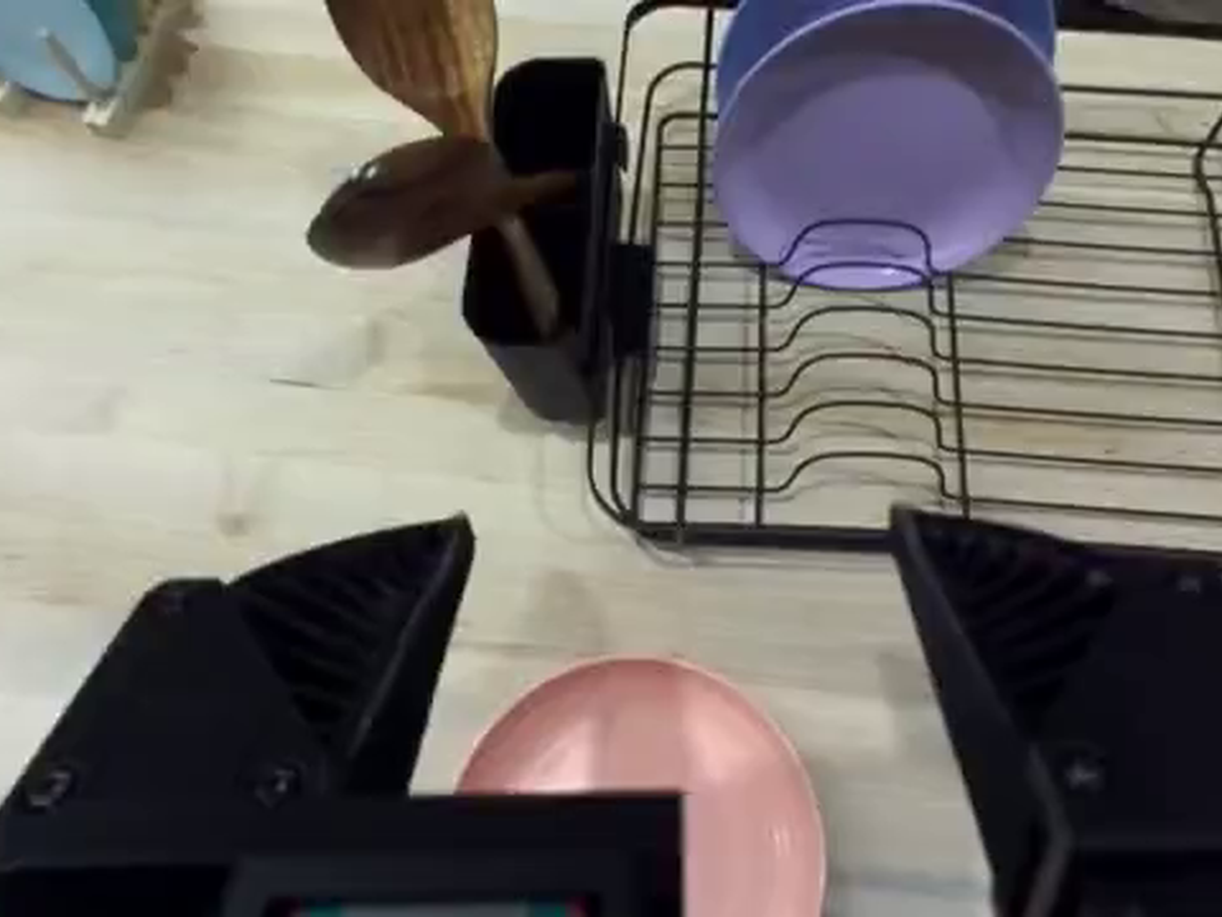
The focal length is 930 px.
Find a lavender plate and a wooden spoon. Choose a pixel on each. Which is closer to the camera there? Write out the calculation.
Lavender plate: pixel (892, 126), depth ≈ 47.3 cm
Wooden spoon: pixel (434, 189), depth ≈ 31.1 cm
Depths: 31.1 < 47.3
Answer: wooden spoon
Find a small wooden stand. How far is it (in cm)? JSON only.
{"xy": [156, 64], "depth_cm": 59.7}
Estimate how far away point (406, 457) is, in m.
0.51
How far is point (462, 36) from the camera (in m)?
0.38
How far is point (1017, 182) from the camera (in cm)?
48.7
